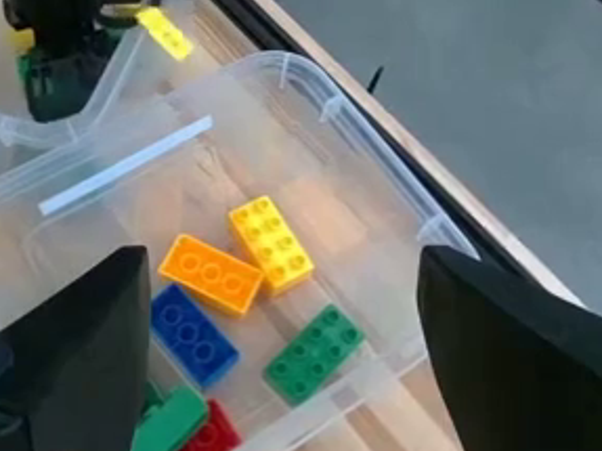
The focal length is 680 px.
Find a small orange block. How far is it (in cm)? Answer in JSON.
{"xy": [223, 280], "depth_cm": 46.2}
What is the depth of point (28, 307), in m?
0.470
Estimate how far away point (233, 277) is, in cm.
46.2
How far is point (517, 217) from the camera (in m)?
1.468
